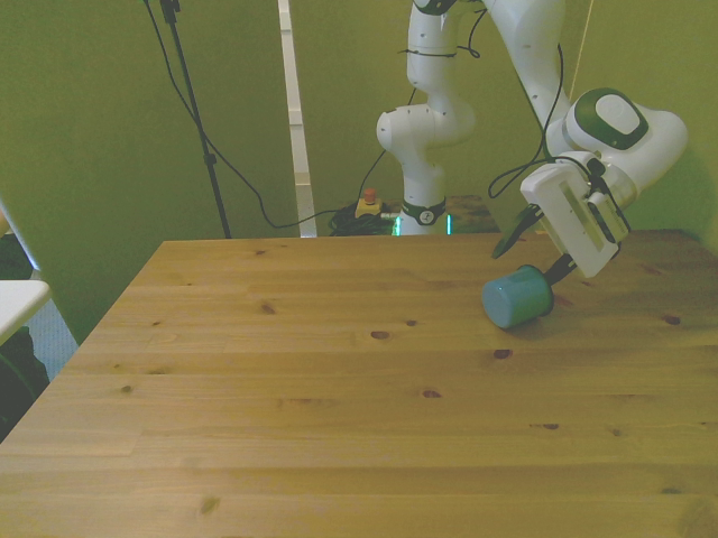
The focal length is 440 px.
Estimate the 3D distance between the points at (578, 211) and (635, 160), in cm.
10.8
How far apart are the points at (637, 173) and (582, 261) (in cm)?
15.0
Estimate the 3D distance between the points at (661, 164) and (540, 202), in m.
0.188
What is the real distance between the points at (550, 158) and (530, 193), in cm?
18.0
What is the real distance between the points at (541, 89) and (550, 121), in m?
0.060
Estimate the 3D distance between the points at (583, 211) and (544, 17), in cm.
32.0
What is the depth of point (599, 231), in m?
0.696
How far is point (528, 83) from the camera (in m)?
0.799
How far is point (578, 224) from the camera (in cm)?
68.1
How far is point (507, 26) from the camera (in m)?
0.737
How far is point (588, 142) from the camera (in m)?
0.689
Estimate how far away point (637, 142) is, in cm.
66.3
